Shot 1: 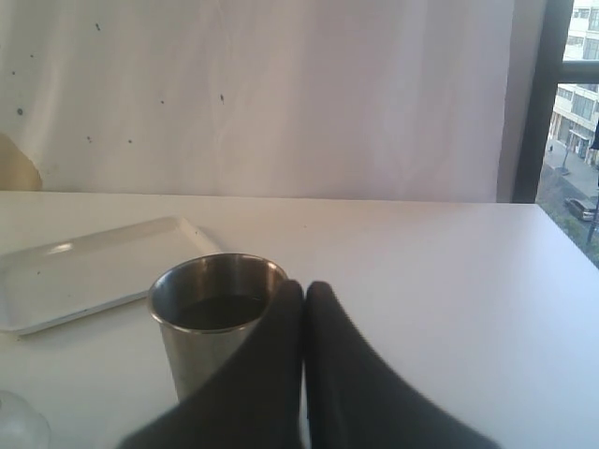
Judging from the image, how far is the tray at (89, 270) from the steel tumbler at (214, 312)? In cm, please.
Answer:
32.4
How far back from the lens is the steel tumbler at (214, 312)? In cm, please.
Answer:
30.9
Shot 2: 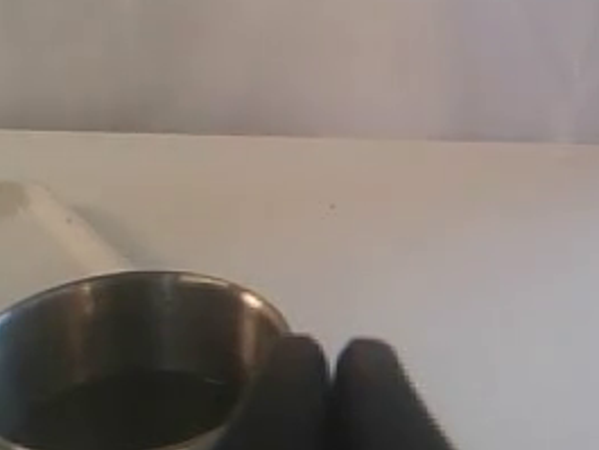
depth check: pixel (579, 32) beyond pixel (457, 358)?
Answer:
yes
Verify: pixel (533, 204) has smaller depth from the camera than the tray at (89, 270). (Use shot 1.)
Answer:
no
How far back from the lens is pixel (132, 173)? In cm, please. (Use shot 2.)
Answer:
72.2
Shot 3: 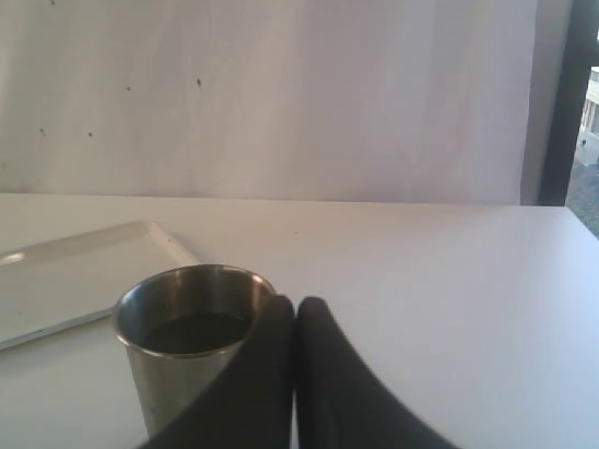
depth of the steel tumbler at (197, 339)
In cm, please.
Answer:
30.6
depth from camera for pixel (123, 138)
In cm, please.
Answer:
75.4
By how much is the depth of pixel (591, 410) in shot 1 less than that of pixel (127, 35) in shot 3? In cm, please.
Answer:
35.1
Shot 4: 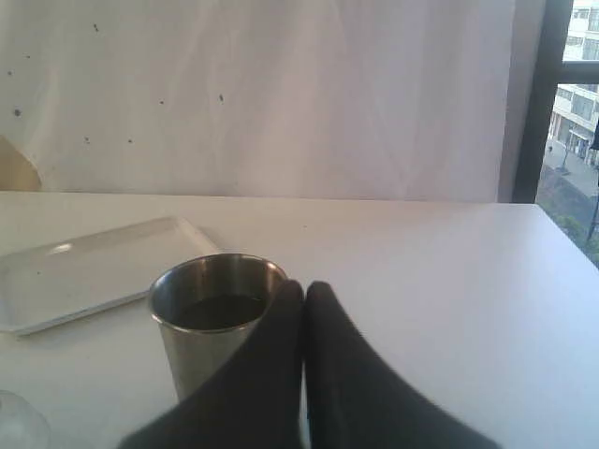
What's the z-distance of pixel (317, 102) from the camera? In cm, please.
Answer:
69.8
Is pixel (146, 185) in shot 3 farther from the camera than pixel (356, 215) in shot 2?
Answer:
yes
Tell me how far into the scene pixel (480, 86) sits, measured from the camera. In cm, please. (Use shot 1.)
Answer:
66.2
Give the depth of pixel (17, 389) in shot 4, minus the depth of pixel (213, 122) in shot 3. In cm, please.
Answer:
-34.6
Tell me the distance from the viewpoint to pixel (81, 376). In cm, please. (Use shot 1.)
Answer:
39.3
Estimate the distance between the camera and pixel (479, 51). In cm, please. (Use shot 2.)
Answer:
71.8
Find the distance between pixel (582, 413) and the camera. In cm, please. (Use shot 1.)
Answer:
33.9
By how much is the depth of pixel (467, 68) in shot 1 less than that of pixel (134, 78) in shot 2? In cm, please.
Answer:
11.0
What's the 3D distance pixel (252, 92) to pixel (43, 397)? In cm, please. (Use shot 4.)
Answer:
48.5
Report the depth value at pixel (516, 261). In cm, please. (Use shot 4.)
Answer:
55.6
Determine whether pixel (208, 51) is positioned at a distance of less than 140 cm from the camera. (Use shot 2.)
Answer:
yes
